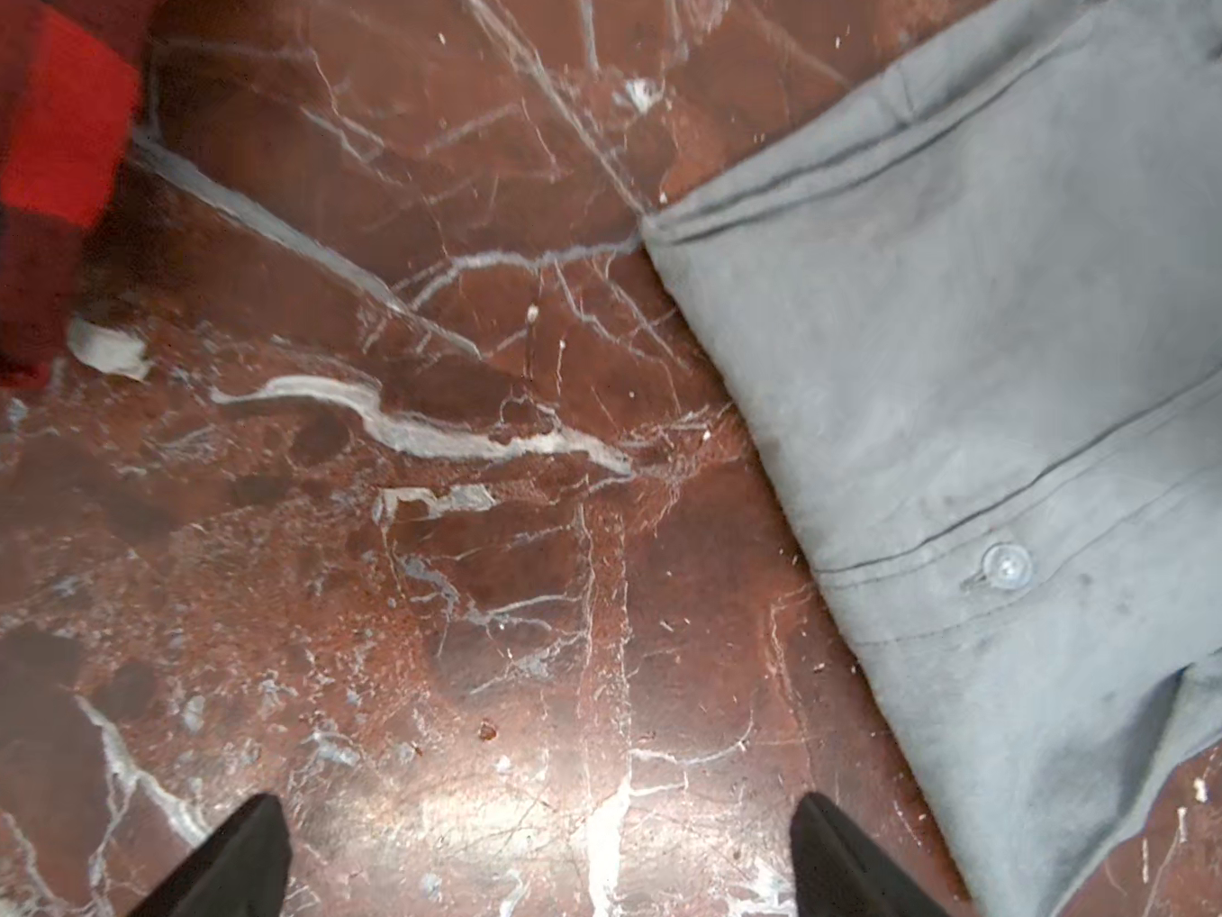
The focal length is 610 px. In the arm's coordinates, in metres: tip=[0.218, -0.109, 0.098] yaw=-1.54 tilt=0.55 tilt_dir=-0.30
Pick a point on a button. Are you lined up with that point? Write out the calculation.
Button: at (1008, 568)
Going straight down, the gripper lands at: (472, 681)
Gap right in the image ≈ 0.158 m
Gap up in the image ≈ 0.031 m
Image right, in the arm's axes = (cos(yaw), sin(yaw)) = (cos(-1.54), sin(-1.54)) = (0.031, -1.000)
Image up, in the arm's axes = (-sin(yaw), cos(yaw)) = (1.000, 0.031)
Move = gap right · image right + gap up · image up = 0.158 · (0.031, -1.000) + 0.031 · (1.000, 0.031) = (0.036, -0.157) m
New position = tip + move = (0.218, -0.109) + (0.036, -0.157) = (0.254, -0.266) m
Distance to move = √(0.036² + (-0.157)²) = 0.161 m
Lined up (within 0.02 m)? 0.161 ≥ 0.02, so no
